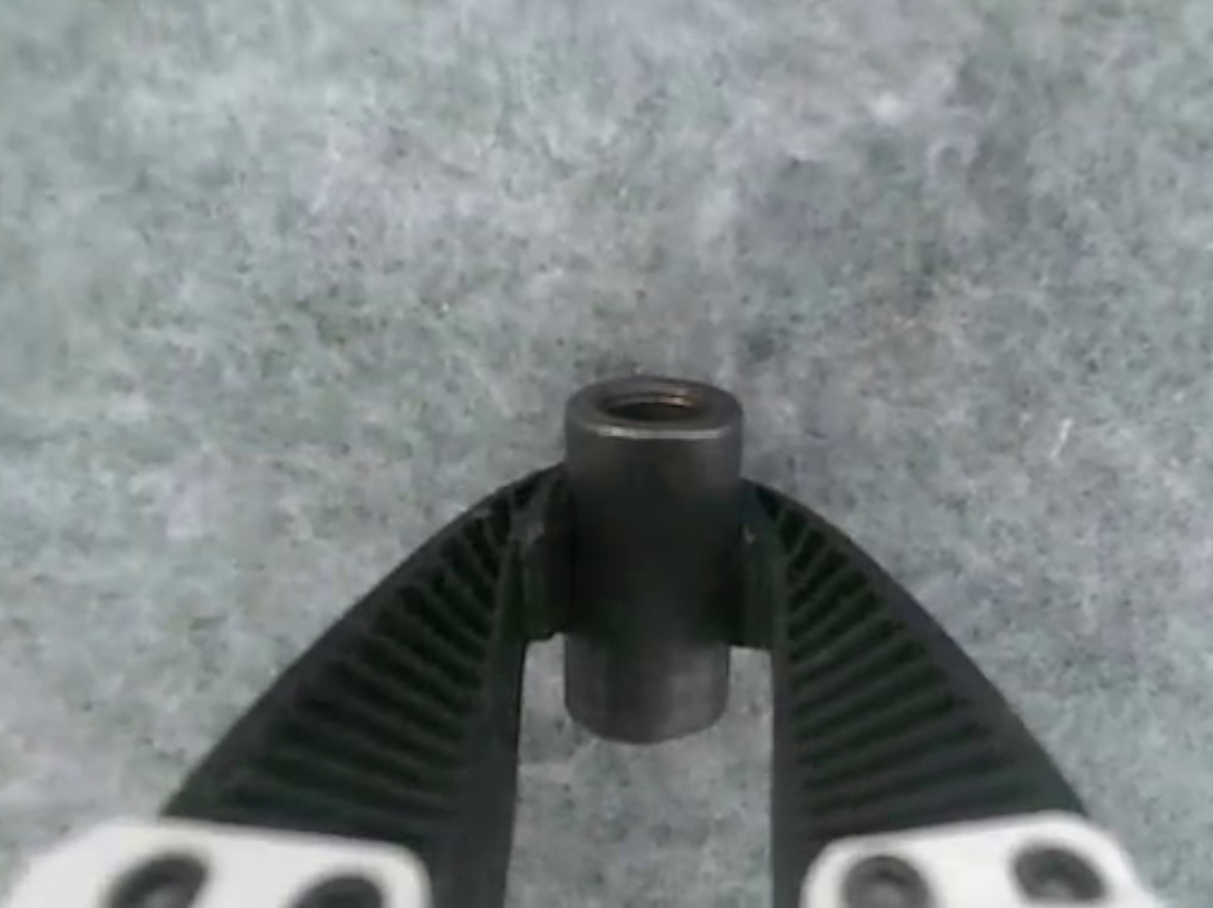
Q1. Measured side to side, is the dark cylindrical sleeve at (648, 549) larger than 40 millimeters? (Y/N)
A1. N

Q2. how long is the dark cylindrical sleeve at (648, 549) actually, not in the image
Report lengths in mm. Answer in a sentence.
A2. The longest visible dimension of the dark cylindrical sleeve at (648, 549) is 39 millimeters.

